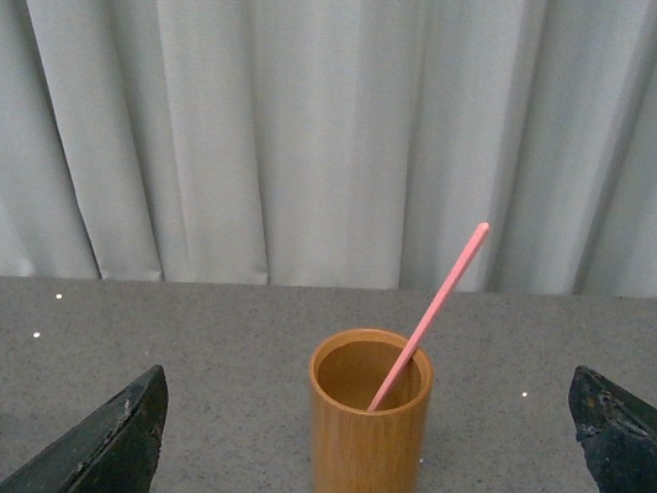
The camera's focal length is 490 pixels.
What is the Euclidean distance between the holder at (370, 440) and point (578, 165) (cm)? Format: JSON
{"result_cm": 43.1}
I need to know: is the holder at (370, 440) over 70 centimetres from the camera? Format: JSON
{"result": false}
From where this photo was taken, how far away is point (493, 415) (cm)? Format: JSON
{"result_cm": 44.7}
Which is closer to the camera if you compare point (526, 81) and point (424, 205)? Format: JSON
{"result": "point (526, 81)"}
Need depth of point (432, 445) from the camera. I need it in cm. Format: JSON
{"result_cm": 41.7}
